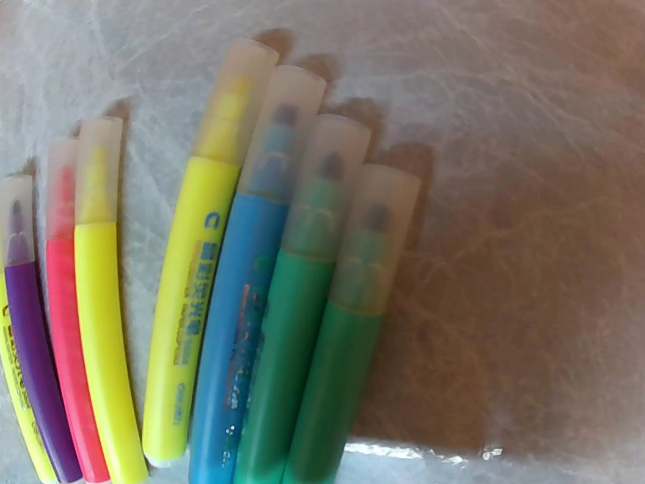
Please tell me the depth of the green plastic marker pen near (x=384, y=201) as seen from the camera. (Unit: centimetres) 10.3cm from the camera.
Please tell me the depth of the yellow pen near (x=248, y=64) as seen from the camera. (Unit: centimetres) 10.2cm from the camera.
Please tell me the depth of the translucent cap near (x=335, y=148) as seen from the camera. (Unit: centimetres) 10.3cm from the camera.
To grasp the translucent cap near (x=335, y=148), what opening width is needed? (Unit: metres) Just about 0.015m.
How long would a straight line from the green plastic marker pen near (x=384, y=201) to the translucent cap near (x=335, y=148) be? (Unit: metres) The distance is about 0.019m.
